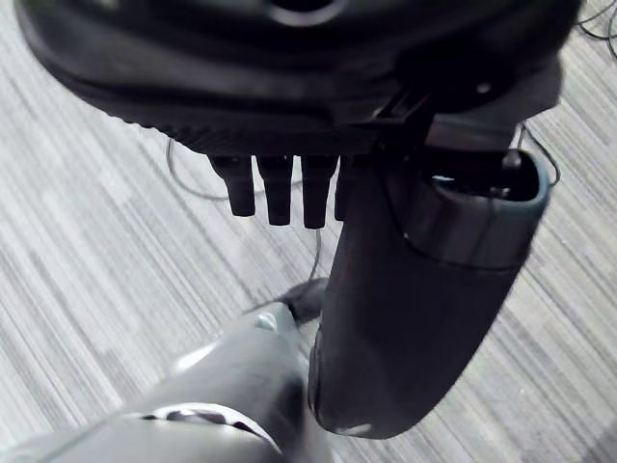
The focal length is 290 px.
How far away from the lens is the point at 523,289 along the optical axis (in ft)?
2.048

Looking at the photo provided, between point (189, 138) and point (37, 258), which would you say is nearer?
point (189, 138)

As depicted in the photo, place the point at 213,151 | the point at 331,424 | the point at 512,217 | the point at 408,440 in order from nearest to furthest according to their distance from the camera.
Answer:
the point at 512,217 → the point at 213,151 → the point at 331,424 → the point at 408,440

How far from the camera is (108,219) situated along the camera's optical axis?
627 mm

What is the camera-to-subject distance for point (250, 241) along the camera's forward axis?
2.072 feet

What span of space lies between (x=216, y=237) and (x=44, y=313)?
37.4 cm

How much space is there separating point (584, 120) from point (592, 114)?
1.12 inches

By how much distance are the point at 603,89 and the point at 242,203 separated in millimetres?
996

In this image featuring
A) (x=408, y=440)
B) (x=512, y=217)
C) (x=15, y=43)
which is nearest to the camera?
(x=512, y=217)

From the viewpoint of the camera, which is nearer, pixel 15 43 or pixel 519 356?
pixel 519 356

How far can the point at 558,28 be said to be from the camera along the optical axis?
0.138 ft

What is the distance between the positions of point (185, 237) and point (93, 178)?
24.5 centimetres

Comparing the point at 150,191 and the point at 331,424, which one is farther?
the point at 150,191

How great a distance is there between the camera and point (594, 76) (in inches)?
28.20

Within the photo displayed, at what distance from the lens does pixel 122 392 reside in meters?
0.578

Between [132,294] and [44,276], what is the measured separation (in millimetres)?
187

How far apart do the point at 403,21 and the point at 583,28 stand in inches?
43.44

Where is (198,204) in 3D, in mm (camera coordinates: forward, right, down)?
(639, -271, -85)

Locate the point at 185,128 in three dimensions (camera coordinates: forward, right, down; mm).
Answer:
(54, -25, -21)

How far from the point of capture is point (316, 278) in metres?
0.625

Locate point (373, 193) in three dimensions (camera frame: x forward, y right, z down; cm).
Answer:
(6.0, 1.1, -1.0)

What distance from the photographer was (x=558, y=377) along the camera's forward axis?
599 millimetres

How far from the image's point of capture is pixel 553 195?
661mm
